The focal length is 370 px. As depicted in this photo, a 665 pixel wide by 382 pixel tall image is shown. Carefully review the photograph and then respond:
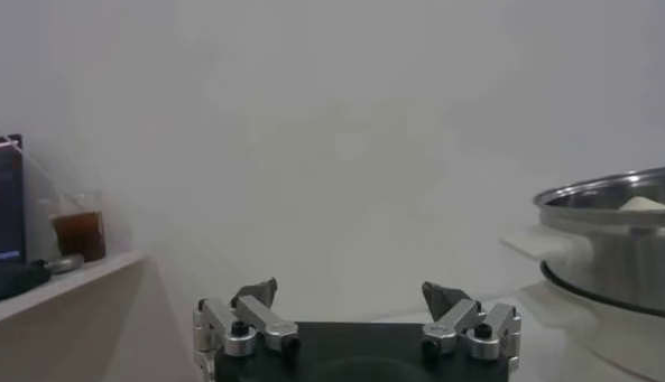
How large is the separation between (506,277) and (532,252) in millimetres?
395

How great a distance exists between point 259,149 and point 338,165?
0.477 ft

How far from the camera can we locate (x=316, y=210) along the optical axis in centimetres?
67.2

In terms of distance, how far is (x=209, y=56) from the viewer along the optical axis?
2.221ft

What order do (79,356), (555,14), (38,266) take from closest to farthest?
1. (38,266)
2. (555,14)
3. (79,356)

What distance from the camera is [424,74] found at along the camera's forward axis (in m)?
0.652

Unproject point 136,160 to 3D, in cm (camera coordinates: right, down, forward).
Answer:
(-36.8, -5.6, 69.5)

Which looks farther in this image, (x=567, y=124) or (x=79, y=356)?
(x=79, y=356)

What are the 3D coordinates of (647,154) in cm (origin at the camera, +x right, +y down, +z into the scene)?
(54.9, -6.4, 63.6)

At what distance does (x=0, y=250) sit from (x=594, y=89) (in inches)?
43.45

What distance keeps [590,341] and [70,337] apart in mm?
863

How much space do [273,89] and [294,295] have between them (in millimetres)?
377

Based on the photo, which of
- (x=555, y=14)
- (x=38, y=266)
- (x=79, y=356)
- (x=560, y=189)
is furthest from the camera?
(x=79, y=356)

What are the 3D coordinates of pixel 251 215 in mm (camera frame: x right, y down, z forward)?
(-148, 46, 681)

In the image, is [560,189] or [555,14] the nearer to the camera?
[560,189]

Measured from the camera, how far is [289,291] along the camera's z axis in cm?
68.0

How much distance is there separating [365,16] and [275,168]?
0.312m

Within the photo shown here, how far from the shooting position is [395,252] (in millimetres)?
664

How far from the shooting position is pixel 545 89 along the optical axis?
0.642 metres

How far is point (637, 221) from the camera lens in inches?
9.88

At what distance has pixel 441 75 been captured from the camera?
0.650 metres

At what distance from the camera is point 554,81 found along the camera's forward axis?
641mm
